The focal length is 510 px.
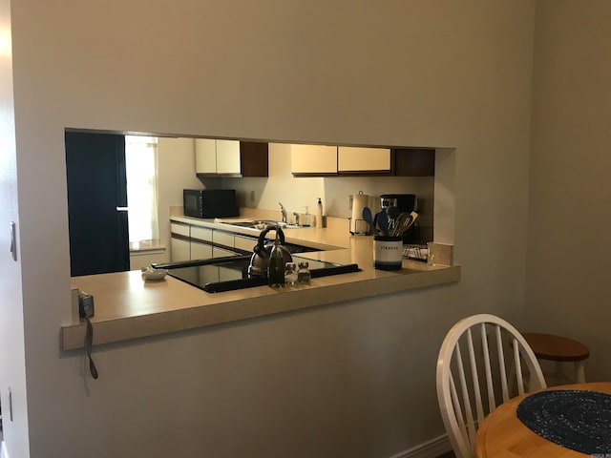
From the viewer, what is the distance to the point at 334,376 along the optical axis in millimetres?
2162

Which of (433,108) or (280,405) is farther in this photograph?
(433,108)

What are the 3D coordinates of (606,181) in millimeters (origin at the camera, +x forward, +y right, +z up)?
(2576, 1515, 238)

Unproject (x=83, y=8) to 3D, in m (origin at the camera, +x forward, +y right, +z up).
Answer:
(1.48, -0.64, 0.64)

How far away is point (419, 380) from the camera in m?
2.49

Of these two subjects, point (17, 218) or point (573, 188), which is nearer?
point (17, 218)

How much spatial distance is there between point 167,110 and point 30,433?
105cm

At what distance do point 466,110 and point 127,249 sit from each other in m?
2.68

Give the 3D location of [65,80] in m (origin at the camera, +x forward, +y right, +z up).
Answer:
(1.46, -0.68, 0.42)

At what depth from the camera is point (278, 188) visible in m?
5.11

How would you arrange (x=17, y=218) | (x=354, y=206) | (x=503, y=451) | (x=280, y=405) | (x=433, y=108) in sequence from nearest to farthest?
(x=503, y=451) < (x=17, y=218) < (x=280, y=405) < (x=433, y=108) < (x=354, y=206)

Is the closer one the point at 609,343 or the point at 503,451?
the point at 503,451

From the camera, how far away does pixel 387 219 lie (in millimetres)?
2426

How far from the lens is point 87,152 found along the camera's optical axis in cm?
378

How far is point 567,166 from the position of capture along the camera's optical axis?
8.95 feet

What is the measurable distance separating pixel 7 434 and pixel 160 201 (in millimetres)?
3738

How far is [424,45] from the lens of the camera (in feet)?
7.66

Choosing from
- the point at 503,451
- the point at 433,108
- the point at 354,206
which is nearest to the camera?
the point at 503,451

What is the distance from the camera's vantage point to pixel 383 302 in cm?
232

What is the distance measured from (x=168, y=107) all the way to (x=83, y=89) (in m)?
0.26

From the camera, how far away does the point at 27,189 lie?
1428mm

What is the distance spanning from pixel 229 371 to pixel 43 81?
1.12m

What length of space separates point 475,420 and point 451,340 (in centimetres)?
149
